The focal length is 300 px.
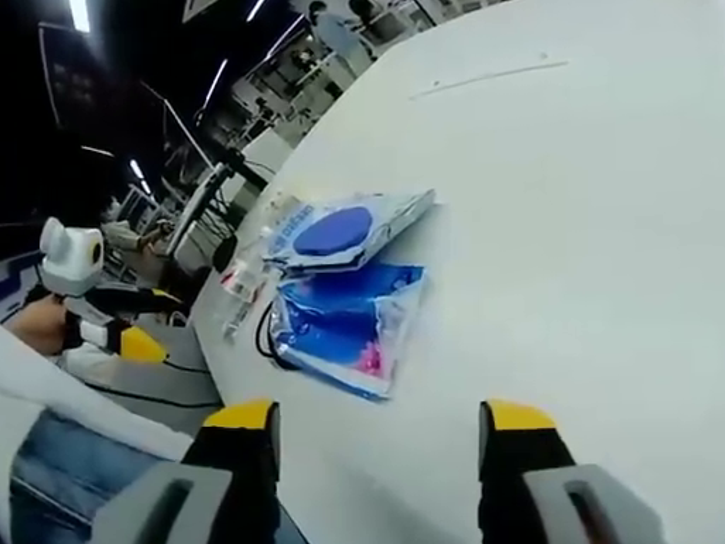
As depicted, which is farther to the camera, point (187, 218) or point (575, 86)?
point (187, 218)

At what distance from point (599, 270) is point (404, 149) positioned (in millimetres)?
296

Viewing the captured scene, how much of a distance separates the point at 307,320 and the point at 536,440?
21.3 cm

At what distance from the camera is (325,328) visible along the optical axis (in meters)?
0.244

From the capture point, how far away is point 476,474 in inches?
4.93

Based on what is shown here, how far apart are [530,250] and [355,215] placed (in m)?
0.182

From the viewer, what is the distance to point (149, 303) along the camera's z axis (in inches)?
12.14

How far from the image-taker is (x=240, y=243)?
0.658 meters

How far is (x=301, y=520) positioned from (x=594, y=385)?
227mm

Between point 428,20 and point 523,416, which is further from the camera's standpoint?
point 428,20

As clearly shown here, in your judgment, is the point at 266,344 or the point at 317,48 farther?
the point at 317,48

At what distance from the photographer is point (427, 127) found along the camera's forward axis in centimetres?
36.1

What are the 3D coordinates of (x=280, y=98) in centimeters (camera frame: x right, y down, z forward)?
(-146.1, -304.8, 444.4)

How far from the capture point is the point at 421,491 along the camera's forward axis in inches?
5.44

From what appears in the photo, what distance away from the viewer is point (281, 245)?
0.367 meters

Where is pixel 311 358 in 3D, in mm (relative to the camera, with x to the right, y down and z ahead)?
(-44, 74, 245)

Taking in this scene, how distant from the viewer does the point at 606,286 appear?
0.128m
